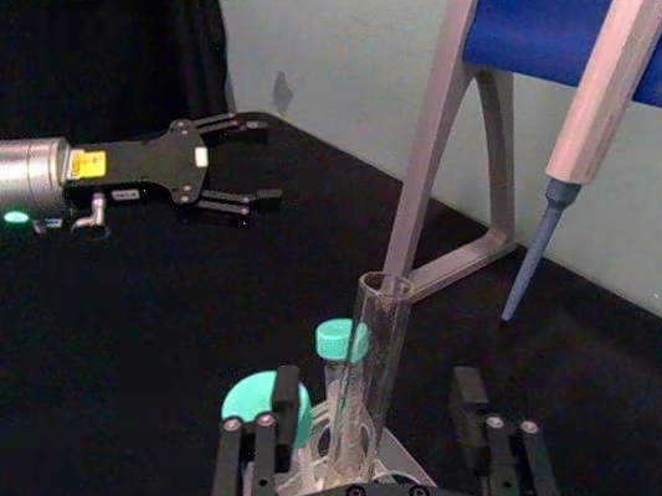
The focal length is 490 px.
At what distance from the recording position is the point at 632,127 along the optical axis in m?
0.365

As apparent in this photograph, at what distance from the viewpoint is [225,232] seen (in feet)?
1.766

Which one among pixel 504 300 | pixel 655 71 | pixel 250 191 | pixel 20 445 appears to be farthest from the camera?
pixel 250 191

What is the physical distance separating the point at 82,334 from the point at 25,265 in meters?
0.144

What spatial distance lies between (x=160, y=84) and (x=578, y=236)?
0.815 m

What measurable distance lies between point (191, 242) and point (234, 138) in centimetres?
15.7

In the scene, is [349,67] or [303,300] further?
[349,67]

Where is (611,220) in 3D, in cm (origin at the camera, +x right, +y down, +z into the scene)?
(24.2, -2.4, 40.7)

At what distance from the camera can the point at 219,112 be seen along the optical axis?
100.0 cm

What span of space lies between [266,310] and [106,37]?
2.276ft

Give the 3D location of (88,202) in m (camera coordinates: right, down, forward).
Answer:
(-0.175, -0.033, 0.359)

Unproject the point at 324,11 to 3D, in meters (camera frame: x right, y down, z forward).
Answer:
(-0.008, -0.318, 0.644)

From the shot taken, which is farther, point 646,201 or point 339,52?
point 339,52

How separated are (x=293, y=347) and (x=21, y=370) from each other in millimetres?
204

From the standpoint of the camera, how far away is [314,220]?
553 millimetres

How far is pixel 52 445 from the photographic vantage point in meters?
0.323

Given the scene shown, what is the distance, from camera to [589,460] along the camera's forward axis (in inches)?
11.63

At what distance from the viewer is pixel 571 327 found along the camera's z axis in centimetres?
39.0

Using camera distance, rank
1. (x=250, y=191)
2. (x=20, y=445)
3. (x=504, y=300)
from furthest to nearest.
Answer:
(x=250, y=191), (x=504, y=300), (x=20, y=445)

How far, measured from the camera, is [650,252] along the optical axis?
389 millimetres

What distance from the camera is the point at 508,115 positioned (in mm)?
385

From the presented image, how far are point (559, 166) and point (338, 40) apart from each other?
0.472m

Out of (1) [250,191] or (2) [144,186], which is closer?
(2) [144,186]
